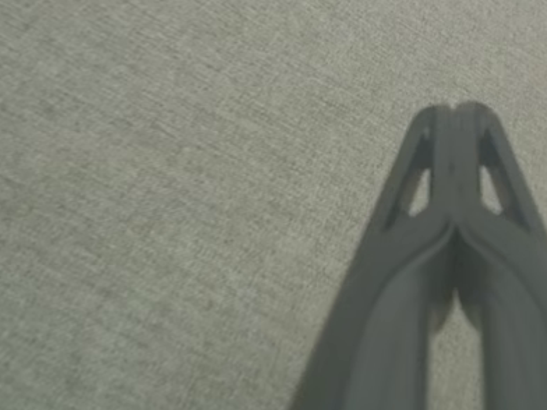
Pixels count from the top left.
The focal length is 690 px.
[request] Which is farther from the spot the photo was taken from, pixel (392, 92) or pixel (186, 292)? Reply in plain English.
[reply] Pixel (392, 92) is the farther one.
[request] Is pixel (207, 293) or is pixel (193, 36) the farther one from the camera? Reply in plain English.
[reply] Pixel (193, 36) lies farther out.
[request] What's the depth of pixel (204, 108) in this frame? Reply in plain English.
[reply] About 227mm.
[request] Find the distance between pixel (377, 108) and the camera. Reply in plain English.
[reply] 251mm or so.
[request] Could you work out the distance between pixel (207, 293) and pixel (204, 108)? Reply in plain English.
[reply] Best guess: 59mm.
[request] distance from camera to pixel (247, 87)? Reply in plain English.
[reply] I'd say 236mm.
